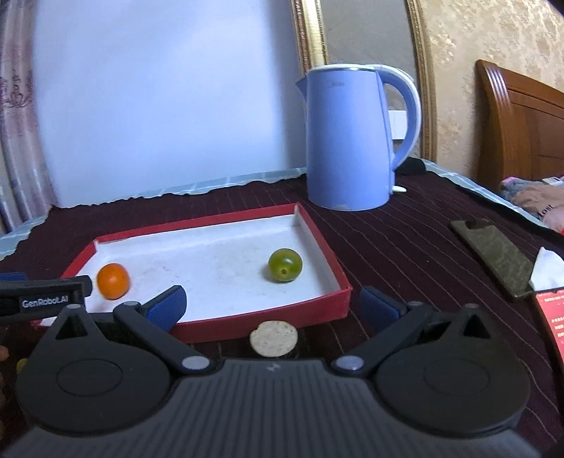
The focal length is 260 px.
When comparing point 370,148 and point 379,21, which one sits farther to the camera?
point 379,21

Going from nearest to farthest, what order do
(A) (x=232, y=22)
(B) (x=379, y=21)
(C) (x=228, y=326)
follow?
(C) (x=228, y=326)
(B) (x=379, y=21)
(A) (x=232, y=22)

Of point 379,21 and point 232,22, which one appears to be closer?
point 379,21

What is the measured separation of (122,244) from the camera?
0.34m

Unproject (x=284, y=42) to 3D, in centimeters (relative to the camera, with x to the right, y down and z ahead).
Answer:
(3.8, -57.6, 69.3)

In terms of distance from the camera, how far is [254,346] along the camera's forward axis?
0.523 ft

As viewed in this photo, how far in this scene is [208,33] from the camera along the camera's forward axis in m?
0.69

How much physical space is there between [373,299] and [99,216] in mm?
627

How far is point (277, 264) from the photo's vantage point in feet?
0.82

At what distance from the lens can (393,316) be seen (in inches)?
3.49

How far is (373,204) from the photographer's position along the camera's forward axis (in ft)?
1.32

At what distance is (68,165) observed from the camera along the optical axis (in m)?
0.90

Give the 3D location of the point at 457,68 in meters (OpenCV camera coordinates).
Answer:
(0.628, -0.527, 0.607)

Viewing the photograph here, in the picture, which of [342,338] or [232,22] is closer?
[342,338]

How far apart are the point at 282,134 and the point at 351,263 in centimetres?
64.7

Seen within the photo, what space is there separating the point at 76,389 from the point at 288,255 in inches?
8.78

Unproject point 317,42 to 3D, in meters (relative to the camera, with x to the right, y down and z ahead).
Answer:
(0.125, -0.503, 0.598)

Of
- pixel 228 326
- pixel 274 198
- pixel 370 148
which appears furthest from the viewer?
pixel 274 198

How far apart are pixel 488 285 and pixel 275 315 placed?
0.22 m

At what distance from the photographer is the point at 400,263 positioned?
262 millimetres

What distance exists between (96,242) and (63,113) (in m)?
0.95

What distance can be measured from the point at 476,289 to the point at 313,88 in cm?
35.5

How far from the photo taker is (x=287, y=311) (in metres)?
0.19
